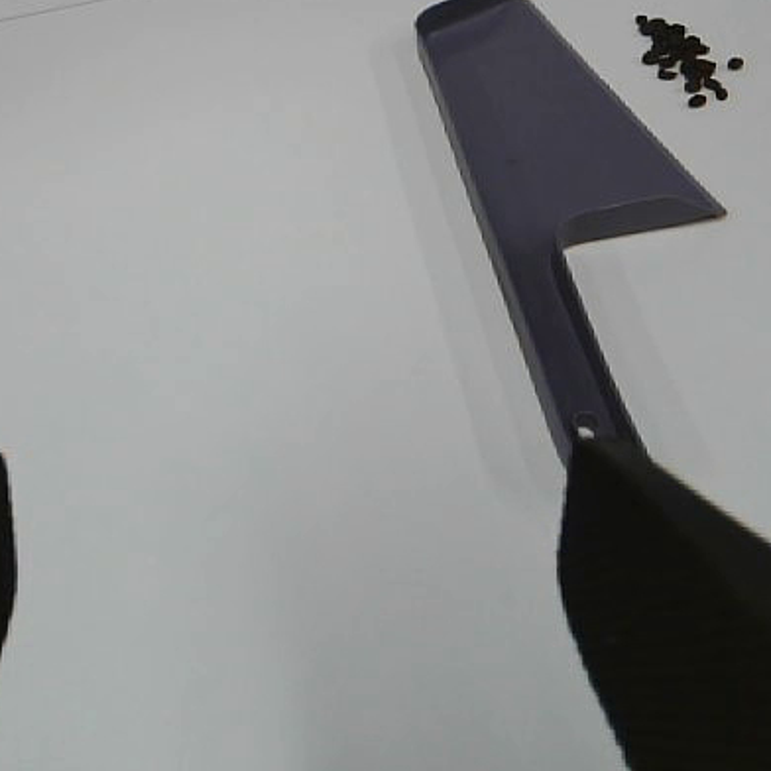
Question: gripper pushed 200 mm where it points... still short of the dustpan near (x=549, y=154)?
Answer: Yes.

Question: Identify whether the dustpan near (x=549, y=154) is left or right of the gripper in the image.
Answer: Right.

